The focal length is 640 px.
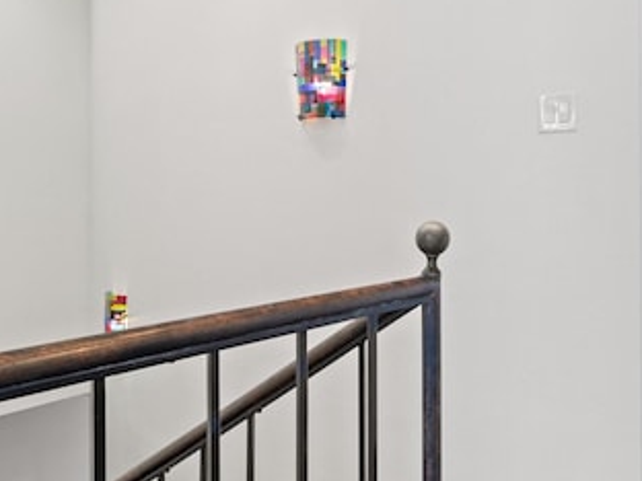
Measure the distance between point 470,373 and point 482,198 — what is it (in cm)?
58

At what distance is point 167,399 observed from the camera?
3.63 metres

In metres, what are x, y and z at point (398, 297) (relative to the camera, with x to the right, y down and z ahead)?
(0.14, 0.10, 1.12)

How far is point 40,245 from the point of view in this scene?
4.40 m

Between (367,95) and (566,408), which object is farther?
(367,95)

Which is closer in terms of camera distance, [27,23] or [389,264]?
[389,264]

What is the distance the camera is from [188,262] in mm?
3409

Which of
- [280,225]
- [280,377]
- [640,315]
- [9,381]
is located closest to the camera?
[9,381]

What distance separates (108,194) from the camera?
4200 mm

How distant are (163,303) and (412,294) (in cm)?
271

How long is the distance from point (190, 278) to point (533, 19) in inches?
87.0

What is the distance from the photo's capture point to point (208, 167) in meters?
3.21

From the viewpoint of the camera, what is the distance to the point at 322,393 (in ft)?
8.75

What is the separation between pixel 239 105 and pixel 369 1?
91 cm

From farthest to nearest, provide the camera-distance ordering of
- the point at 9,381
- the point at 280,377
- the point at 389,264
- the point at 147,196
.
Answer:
the point at 147,196
the point at 389,264
the point at 280,377
the point at 9,381

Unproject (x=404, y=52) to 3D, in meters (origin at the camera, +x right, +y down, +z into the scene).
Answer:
(0.30, -0.68, 2.22)

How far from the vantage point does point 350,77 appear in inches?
95.5

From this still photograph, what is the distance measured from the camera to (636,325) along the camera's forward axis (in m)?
1.68

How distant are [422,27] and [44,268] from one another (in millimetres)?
3221

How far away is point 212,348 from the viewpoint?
871 millimetres

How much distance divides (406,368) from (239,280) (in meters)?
1.05

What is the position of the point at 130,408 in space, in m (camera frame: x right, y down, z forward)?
(-1.04, 0.93, 3.95)
